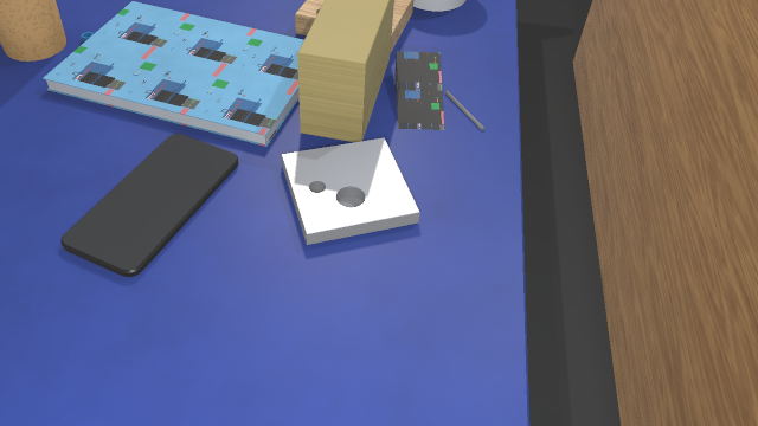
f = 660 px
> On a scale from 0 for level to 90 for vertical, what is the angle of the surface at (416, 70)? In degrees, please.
17
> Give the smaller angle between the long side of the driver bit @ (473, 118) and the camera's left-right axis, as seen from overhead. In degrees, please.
61
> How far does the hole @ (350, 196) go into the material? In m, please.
0.013
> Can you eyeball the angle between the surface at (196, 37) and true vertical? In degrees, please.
90
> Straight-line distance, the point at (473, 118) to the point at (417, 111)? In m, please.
0.058
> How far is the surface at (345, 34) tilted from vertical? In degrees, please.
90
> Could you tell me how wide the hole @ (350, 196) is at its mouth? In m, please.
0.026
